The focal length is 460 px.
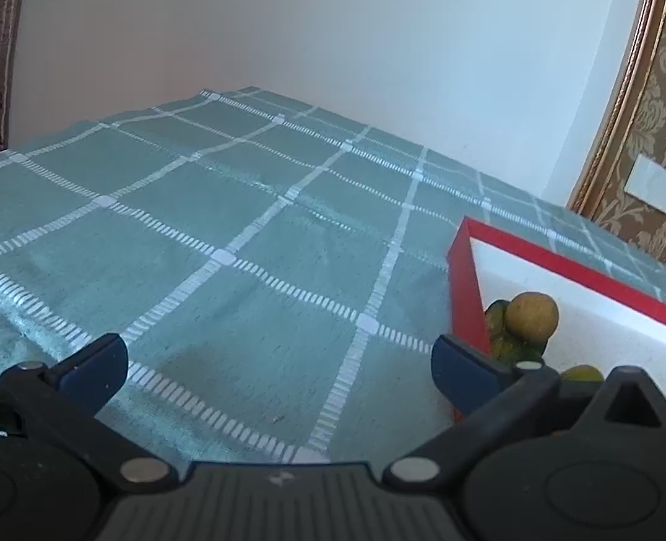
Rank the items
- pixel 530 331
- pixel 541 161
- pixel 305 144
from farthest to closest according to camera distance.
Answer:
pixel 541 161 → pixel 305 144 → pixel 530 331

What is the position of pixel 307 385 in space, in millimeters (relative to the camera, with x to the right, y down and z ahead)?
(-10, 51, 200)

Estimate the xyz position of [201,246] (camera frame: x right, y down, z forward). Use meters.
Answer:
(-0.076, -0.014, 0.261)

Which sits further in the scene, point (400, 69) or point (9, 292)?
point (400, 69)

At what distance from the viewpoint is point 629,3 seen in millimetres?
678

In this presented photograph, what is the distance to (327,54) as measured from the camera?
788mm

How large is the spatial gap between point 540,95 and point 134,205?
847mm

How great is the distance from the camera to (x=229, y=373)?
189 millimetres

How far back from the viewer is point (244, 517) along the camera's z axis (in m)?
0.05

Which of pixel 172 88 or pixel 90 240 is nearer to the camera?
pixel 90 240

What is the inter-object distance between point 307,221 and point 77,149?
19.1 centimetres

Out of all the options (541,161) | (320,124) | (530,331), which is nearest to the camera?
(530,331)

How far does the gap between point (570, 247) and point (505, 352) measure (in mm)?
361

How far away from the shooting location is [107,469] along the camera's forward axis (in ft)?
0.20

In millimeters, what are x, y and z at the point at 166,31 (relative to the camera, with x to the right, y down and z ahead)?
(-307, -450, 747)

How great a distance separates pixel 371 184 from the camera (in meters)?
0.45

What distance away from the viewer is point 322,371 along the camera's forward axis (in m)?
0.21

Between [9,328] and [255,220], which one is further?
[255,220]

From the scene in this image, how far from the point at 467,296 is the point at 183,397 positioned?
0.550 feet

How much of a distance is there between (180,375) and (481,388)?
0.386ft

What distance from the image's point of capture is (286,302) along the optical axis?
244mm

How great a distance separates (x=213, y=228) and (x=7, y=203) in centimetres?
13.2

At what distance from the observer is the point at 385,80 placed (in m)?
0.81
